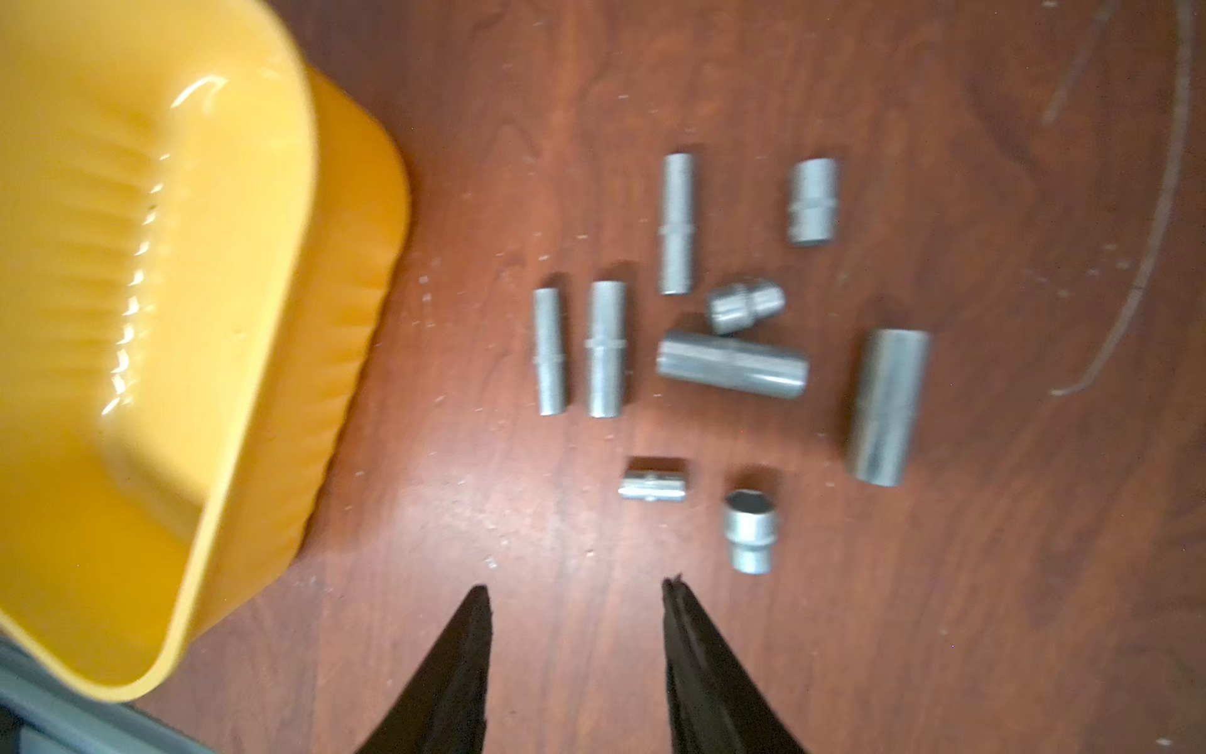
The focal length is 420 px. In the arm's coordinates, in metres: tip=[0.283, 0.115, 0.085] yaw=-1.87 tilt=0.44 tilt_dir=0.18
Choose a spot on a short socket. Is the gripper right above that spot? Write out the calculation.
Short socket: pixel (738, 305)
Where the gripper would land: (626, 501)
Gap right in the image ≈ 0.038 m
Gap up in the image ≈ 0.068 m
Image right, in the arm's axes = (cos(yaw), sin(yaw)) = (cos(-1.87), sin(-1.87)) = (-0.295, -0.956)
Image up, in the arm's axes = (-sin(yaw), cos(yaw)) = (0.956, -0.295)
Move = gap right × image right + gap up × image up = 0.038 × (-0.295, -0.956) + 0.068 × (0.956, -0.295) = (0.054, -0.056) m
New position = tip + move = (0.283, 0.115) + (0.054, -0.056) = (0.337, 0.059) m
Distance to move = √(0.054² + (-0.056)²) = 0.078 m
Lined up (within 0.02 m)? 0.078 ≥ 0.02, so no
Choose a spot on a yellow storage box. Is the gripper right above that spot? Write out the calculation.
Yellow storage box: pixel (207, 200)
Where the gripper would land: (626, 501)
Gap right in the image ≈ -0.204 m
Gap up in the image ≈ 0.118 m
Image right, in the arm's axes = (cos(yaw), sin(yaw)) = (cos(-1.87), sin(-1.87)) = (-0.295, -0.956)
Image up, in the arm's axes = (-sin(yaw), cos(yaw)) = (0.956, -0.295)
Move = gap right × image right + gap up × image up = -0.204 × (-0.295, -0.956) + 0.118 × (0.956, -0.295) = (0.173, 0.160) m
New position = tip + move = (0.283, 0.115) + (0.173, 0.160) = (0.456, 0.275) m
Distance to move = √(0.173² + 0.160²) = 0.236 m
Lined up (within 0.02 m)? 0.236 ≥ 0.02, so no
